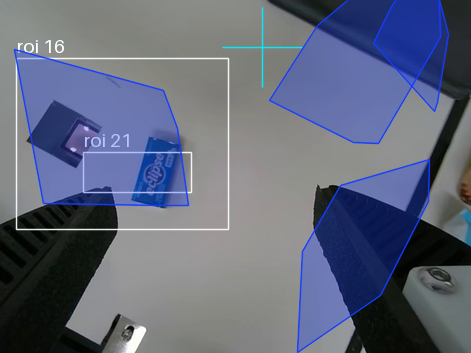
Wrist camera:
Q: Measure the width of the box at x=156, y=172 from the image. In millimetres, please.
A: ~39 mm
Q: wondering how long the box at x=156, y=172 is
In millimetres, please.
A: ~76 mm
